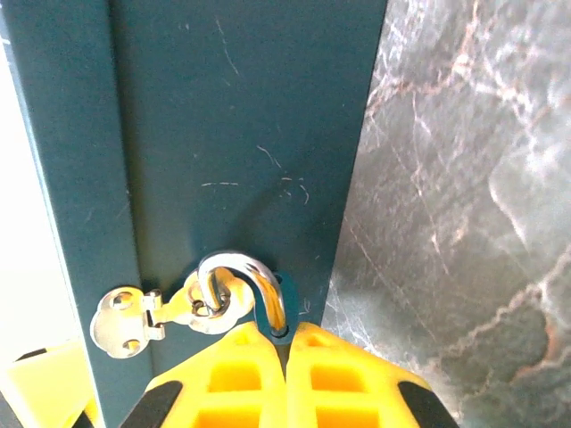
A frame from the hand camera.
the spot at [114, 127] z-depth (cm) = 6.4
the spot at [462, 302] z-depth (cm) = 7.4
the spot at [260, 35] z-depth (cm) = 7.0
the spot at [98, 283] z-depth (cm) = 7.5
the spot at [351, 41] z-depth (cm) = 8.0
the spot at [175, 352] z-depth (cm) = 9.8
